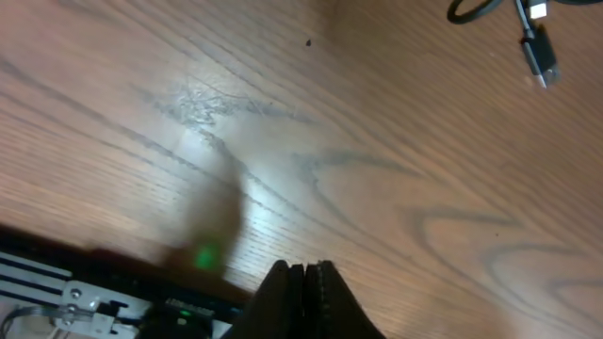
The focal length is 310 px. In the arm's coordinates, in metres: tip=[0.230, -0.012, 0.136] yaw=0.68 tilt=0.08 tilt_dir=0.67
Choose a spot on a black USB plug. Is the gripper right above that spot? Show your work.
Black USB plug: pixel (537, 46)
Spot straight below the gripper: (287, 128)
Error right in the image ≈ 0.167 m
Error up in the image ≈ 0.058 m
Image right, in the arm's axes = (cos(yaw), sin(yaw)) = (cos(0.68), sin(0.68)) = (0.778, 0.629)
Image up, in the arm's axes = (-sin(yaw), cos(yaw)) = (-0.629, 0.778)
Move = error right × image right + error up × image up = 0.167 × (0.778, 0.629) + 0.058 × (-0.629, 0.778) = (0.093, 0.150) m
Goal = tip + move = (0.230, -0.012) + (0.093, 0.150) = (0.323, 0.138) m
Length of the move = √(0.093² + 0.150²) = 0.176 m
Lined up (within 0.02 m)? 0.176 ≥ 0.02, so no
